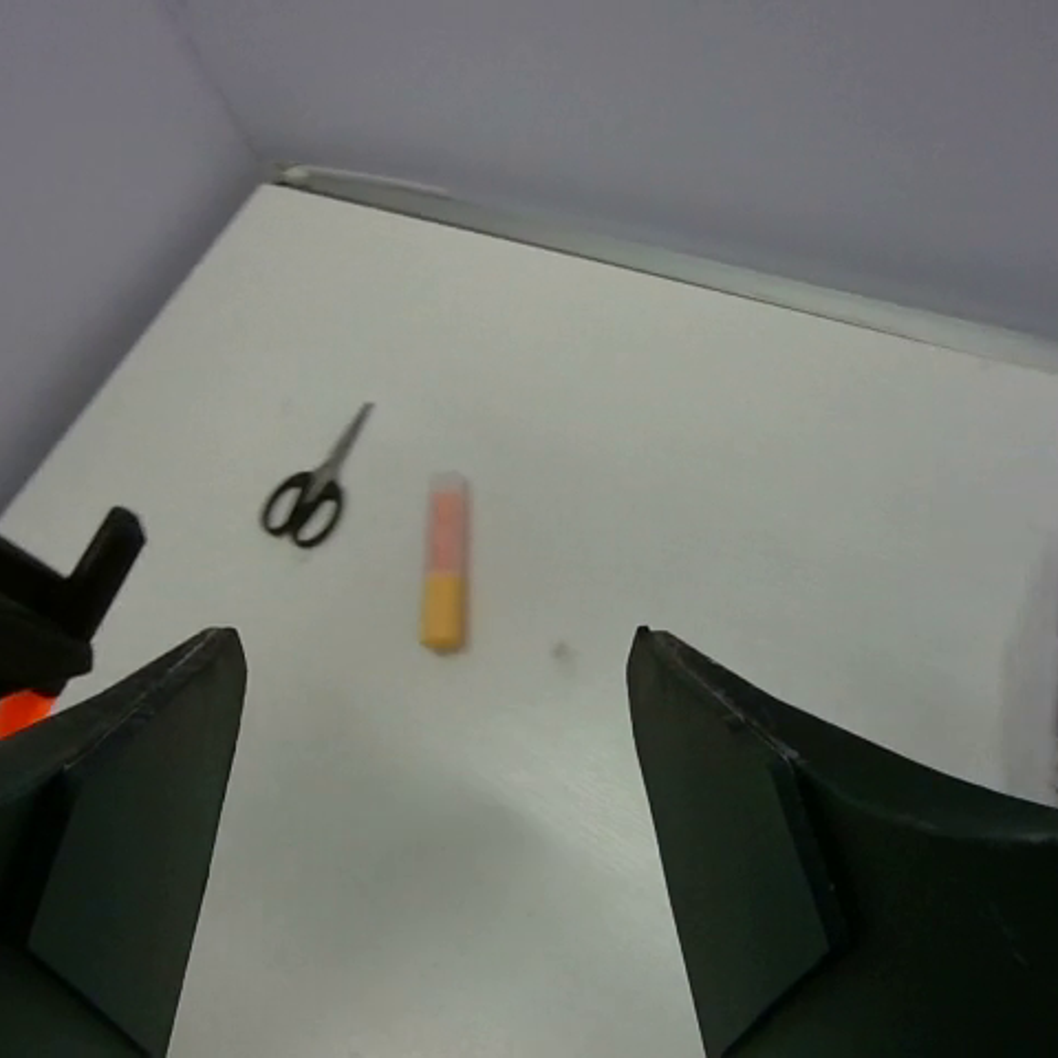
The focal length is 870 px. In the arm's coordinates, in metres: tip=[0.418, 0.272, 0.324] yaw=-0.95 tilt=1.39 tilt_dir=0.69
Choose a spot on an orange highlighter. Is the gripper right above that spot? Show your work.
Orange highlighter: at (446, 556)
Spot straight below the gripper: (666, 889)
Offset right in the picture ~ -0.107 m
Offset up in the picture ~ 0.192 m
Picture right, in the arm's axes = (cos(yaw), sin(yaw)) = (cos(-0.95), sin(-0.95)) = (0.582, -0.813)
Picture up, in the arm's axes = (-sin(yaw), cos(yaw)) = (0.813, 0.582)
Move = offset right * picture right + offset up * picture up = -0.107 * (0.582, -0.813) + 0.192 * (0.813, 0.582) = (0.094, 0.199) m
Target = tip + move = (0.418, 0.272) + (0.094, 0.199) = (0.512, 0.471) m
Distance to move = sqrt(0.094**2 + 0.199**2) = 0.220 m
Lined up (within 0.02 m)? 0.220 >= 0.02, so no
